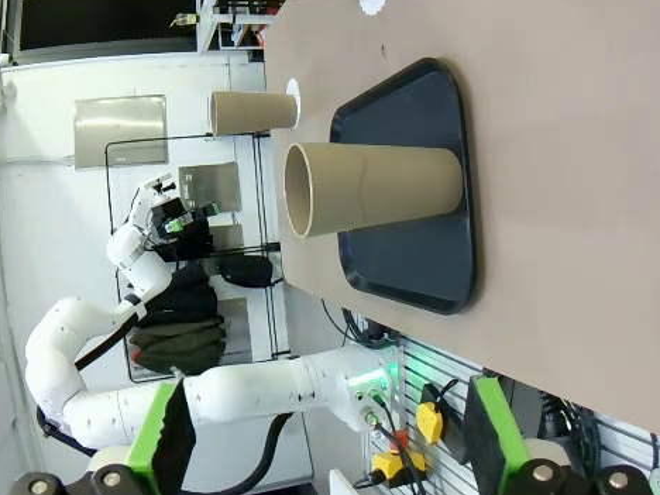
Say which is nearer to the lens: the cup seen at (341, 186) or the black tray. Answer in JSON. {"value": "cup"}
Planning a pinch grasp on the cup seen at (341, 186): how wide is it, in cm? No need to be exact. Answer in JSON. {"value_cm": 7}
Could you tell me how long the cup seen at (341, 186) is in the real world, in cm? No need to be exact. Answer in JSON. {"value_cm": 17}
